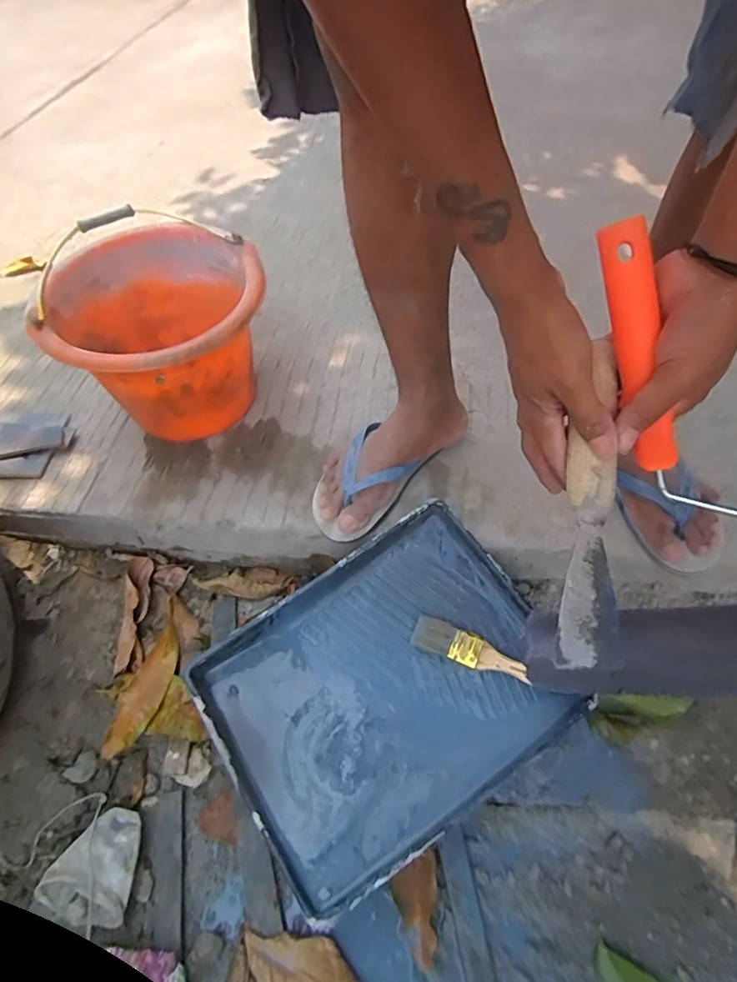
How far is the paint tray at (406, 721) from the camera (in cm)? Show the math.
Endpoints: (245, 797), (529, 606)
Real size ≈ 36.4 cm
Size in the image = sqrt((529 - 245)^2 + (797 - 606)^2) = 342 px
Focal length ≈ 520 px
Depth = focal length * real size / size in the image = 520 * 36.4 / 342 = 55.3 cm
